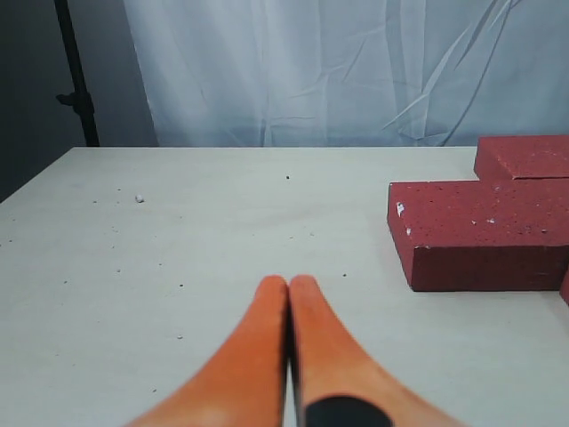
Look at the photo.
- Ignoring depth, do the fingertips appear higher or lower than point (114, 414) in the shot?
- Higher.
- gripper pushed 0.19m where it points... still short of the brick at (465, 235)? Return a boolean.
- True
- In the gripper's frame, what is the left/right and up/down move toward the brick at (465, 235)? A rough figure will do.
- Right: 0.16m / down: 0.10m.
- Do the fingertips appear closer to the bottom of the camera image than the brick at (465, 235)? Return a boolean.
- True.
